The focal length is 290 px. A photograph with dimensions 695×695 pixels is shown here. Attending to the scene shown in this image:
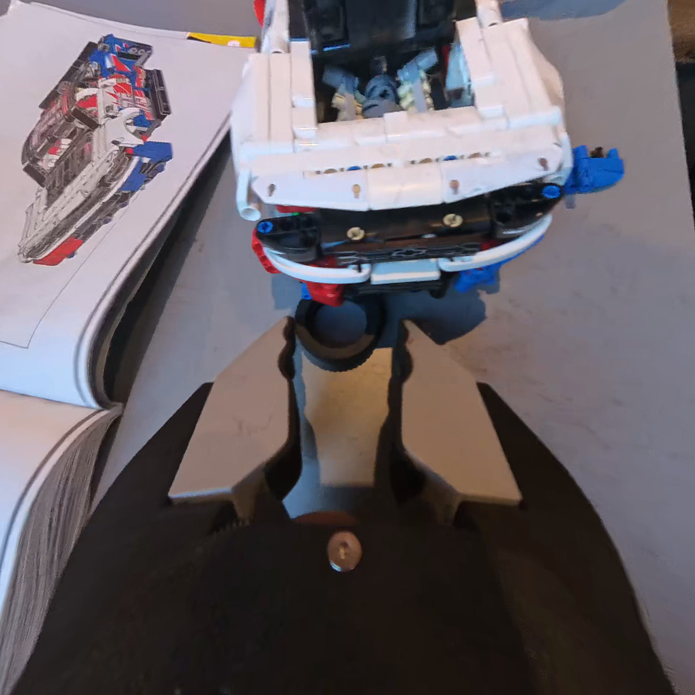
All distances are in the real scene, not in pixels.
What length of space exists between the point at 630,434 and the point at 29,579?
26.9 cm

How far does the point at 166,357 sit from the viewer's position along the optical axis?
15.7cm

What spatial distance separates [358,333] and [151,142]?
0.583 ft

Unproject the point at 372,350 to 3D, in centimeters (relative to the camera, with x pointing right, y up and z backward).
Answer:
(1.3, -0.2, -14.7)

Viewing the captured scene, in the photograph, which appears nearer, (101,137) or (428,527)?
(428,527)

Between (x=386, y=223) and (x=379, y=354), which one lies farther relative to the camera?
(x=379, y=354)

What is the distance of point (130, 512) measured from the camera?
5.9cm

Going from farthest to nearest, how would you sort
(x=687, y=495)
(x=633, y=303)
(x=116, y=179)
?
(x=116, y=179) > (x=633, y=303) > (x=687, y=495)

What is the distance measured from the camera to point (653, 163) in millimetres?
168

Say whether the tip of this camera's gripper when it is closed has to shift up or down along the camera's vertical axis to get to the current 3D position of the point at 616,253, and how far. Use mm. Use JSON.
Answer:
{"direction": "up", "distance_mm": 36}

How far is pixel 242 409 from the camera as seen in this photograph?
82 millimetres

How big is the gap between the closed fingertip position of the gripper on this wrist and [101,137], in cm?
20.0

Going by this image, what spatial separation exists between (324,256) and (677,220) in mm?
200

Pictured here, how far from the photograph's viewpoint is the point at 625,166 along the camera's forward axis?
0.553 ft

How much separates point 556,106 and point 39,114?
30.1cm

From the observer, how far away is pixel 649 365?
0.14 metres

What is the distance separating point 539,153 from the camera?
9.4cm

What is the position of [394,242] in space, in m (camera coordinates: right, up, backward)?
(0.016, 0.035, -0.098)

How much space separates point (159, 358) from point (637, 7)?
1.238 ft

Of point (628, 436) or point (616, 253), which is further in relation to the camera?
point (616, 253)

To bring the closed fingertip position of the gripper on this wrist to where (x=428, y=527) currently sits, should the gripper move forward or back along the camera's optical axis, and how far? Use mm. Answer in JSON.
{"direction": "back", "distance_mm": 100}

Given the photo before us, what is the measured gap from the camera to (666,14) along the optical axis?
0.629 feet

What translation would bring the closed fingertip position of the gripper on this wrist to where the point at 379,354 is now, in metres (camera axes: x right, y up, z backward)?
(0.017, -0.019, 0.000)

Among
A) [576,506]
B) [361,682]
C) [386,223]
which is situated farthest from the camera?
[386,223]

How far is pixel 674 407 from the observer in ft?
0.45

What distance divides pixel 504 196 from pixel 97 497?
218 millimetres

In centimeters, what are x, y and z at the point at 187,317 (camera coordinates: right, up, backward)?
(-8.9, 1.6, -16.1)
